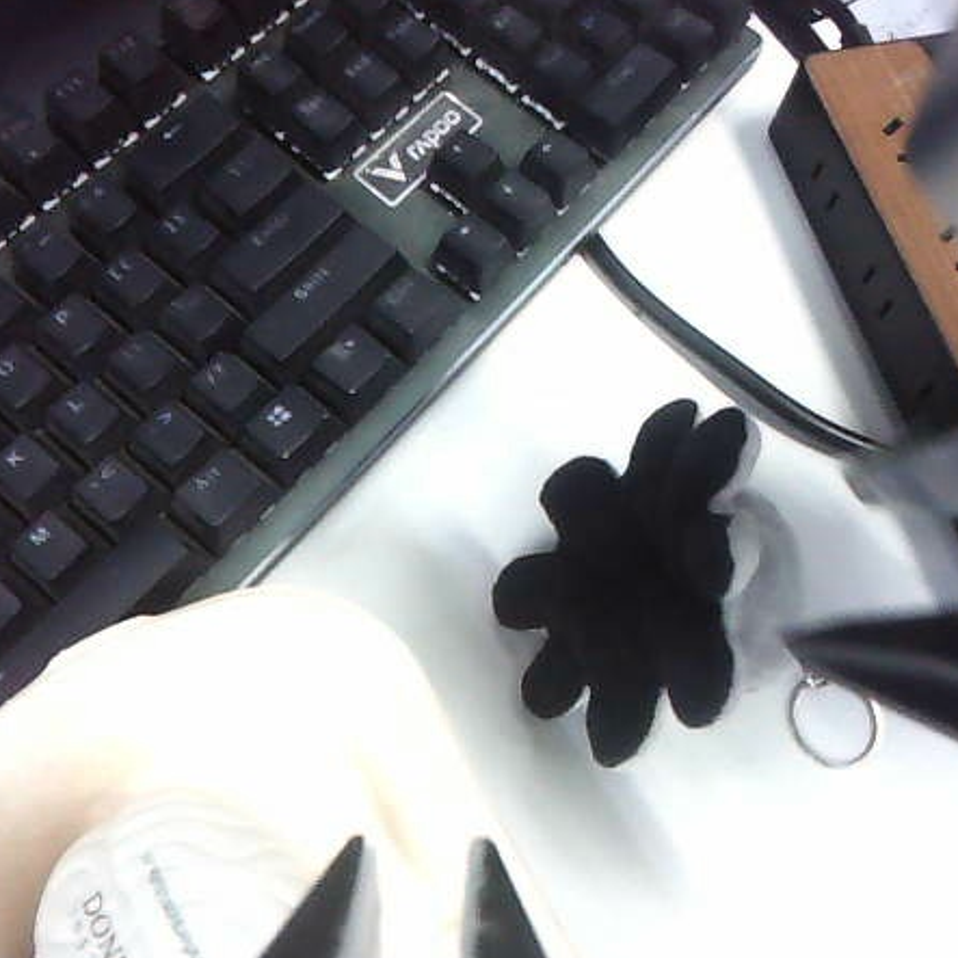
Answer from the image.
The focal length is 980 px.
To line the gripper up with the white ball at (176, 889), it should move 60 millimeters to the left and 93 millimeters down.
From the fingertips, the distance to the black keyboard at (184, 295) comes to 199 millimeters.
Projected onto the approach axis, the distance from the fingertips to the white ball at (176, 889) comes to 67 millimeters.
